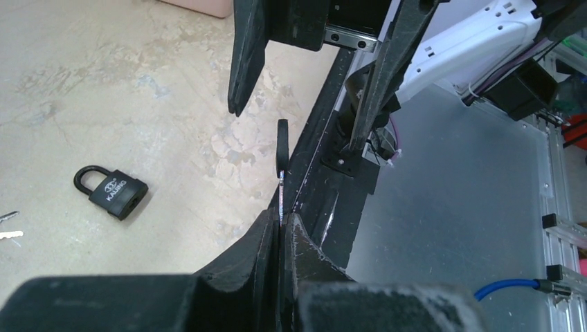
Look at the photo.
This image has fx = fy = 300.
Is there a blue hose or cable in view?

Yes, there is one at the lower right.

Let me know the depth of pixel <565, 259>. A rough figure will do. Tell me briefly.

Its depth is about 0.61 meters.

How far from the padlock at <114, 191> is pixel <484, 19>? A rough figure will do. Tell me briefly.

Roughly 0.55 meters in a straight line.

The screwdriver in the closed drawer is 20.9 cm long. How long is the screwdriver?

20.9 cm

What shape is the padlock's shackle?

A U-shaped loop

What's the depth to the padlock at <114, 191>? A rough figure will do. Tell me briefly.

0.39 meters from the camera.

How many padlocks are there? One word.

One

